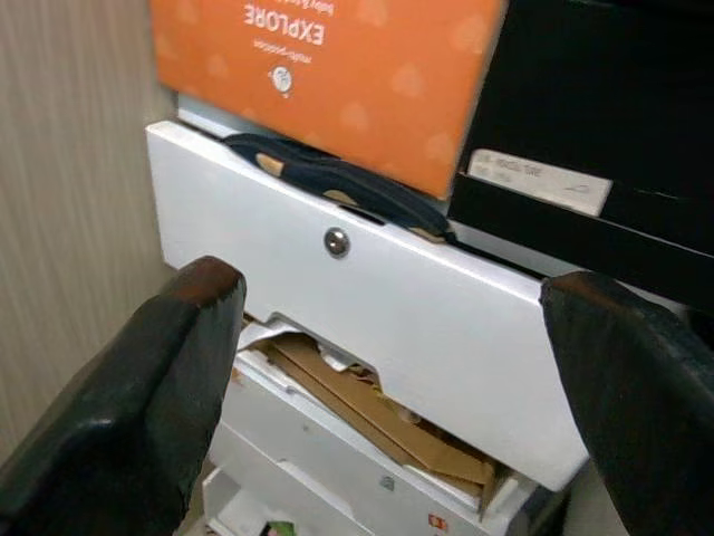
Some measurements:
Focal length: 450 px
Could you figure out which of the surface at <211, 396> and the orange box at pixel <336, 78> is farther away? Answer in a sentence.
As for the surface at <211, 396> and the orange box at pixel <336, 78>, the farther away is the orange box at pixel <336, 78>.
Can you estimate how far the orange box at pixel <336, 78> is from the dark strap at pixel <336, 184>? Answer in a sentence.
A string stretched from the dark strap at pixel <336, 184> to the orange box at pixel <336, 78> would measure 7.1 cm.
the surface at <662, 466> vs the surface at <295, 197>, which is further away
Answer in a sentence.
Of the surface at <662, 466> and the surface at <295, 197>, the one sitting further away is the surface at <295, 197>.
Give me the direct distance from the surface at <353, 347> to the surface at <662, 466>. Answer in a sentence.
A string stretched from the surface at <353, 347> to the surface at <662, 466> would measure 33.6 cm.
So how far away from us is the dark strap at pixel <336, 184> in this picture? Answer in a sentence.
Relative to the camera, the dark strap at pixel <336, 184> sits at a depth of 32.6 cm.
